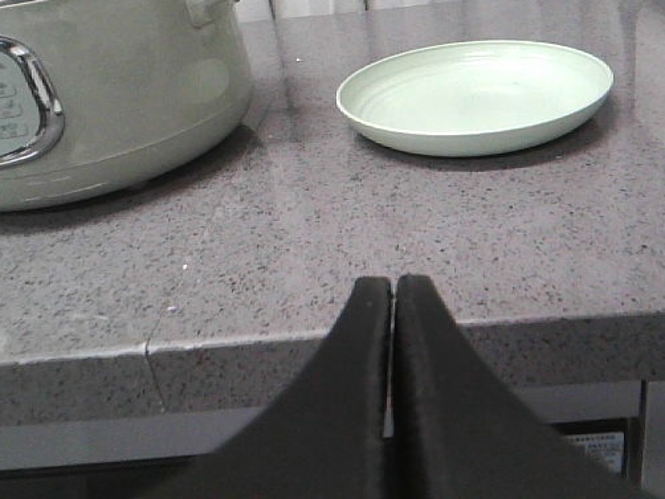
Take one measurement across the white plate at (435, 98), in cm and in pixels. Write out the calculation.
Physical size ≈ 18.8 cm
Edge pixels: (337, 98), (604, 98)
Size in the image = 604 − 337 = 267 px
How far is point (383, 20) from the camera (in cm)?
80.2
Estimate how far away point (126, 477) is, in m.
0.34
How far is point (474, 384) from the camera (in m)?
0.08
